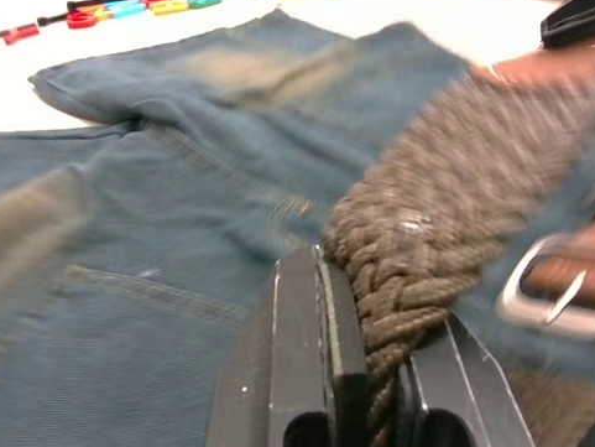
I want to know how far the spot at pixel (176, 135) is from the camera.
31.0cm

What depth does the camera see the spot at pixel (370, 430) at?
6.2cm

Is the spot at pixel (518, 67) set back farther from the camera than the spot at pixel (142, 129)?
No

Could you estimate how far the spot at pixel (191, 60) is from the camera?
44.8cm

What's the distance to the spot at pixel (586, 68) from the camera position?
10.5cm

